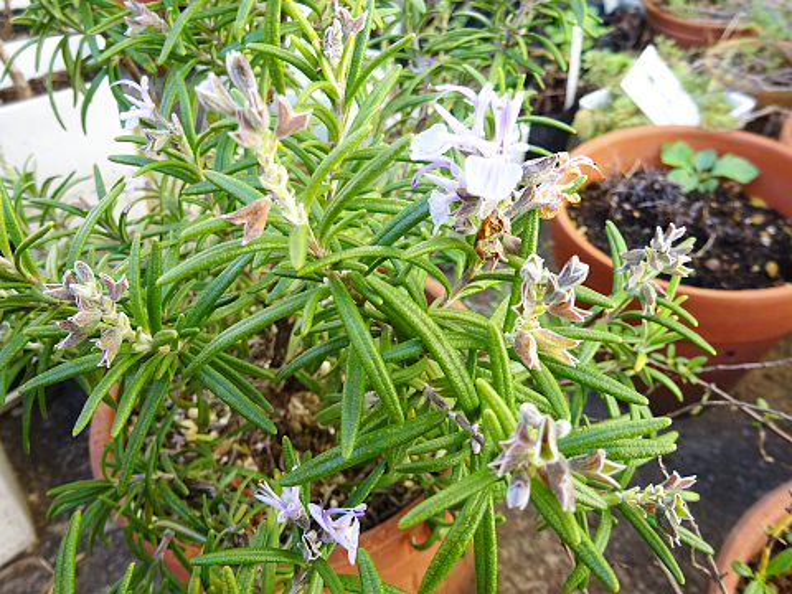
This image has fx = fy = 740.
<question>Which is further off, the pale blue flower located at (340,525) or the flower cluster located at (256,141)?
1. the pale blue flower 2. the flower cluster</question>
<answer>1</answer>
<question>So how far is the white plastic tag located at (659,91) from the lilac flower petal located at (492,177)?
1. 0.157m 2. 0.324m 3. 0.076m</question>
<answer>2</answer>
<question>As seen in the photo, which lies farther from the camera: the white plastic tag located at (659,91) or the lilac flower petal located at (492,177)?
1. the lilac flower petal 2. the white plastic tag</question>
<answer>2</answer>
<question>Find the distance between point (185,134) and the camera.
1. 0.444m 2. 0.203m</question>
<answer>2</answer>
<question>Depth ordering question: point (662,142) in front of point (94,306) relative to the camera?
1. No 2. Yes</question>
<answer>1</answer>
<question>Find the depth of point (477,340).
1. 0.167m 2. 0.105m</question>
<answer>1</answer>
